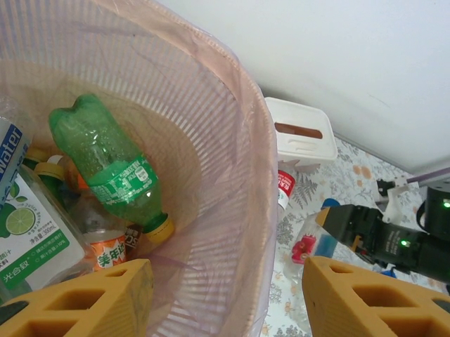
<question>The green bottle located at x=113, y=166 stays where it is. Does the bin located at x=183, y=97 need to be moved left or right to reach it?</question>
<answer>left</answer>
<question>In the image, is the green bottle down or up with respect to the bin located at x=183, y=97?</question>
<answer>down</answer>
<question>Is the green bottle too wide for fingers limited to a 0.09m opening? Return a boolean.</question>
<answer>false</answer>
